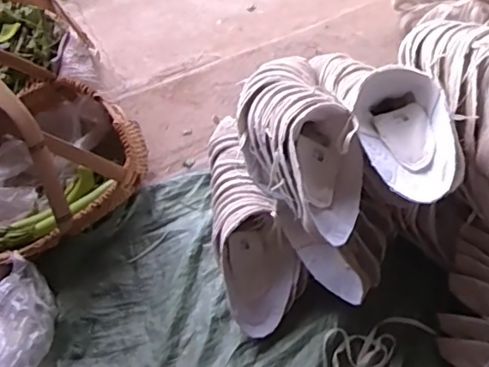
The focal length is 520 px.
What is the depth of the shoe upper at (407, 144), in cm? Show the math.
Opposite edges: (387, 65), (429, 204)
Actual size ≈ 22.5 cm
Size in the image = √((429 − 387)² + (204 − 65)²) = 145 px
Depth = focal length × actual size ÷ size in the image = 520 × 22.5 ÷ 145 = 80.7 cm
